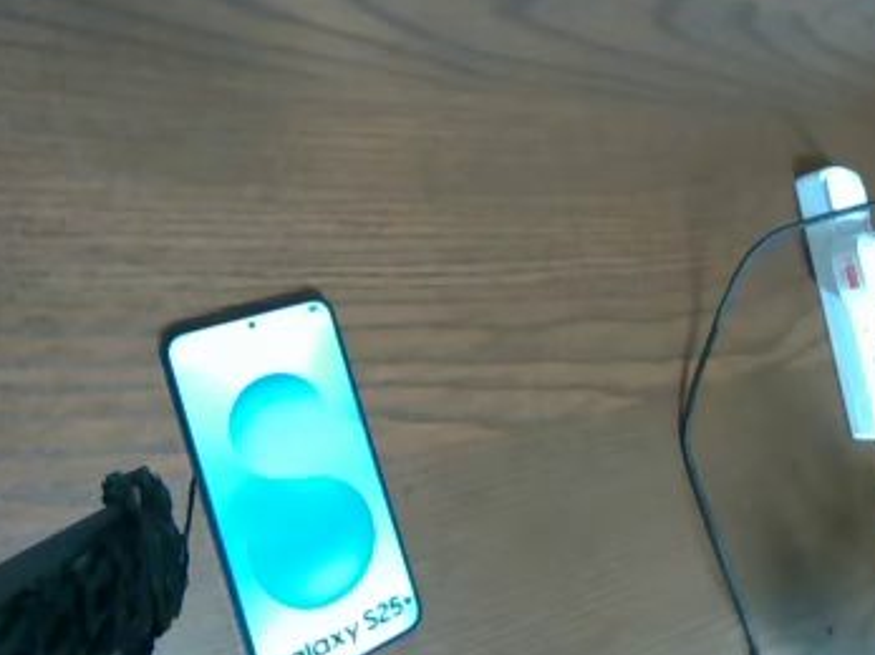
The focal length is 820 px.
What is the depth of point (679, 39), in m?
0.585
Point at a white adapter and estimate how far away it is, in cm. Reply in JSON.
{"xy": [866, 273], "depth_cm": 57.3}
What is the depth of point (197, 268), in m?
0.354
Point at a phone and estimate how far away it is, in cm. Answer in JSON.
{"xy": [255, 358], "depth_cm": 35.2}
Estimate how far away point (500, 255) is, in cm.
45.2
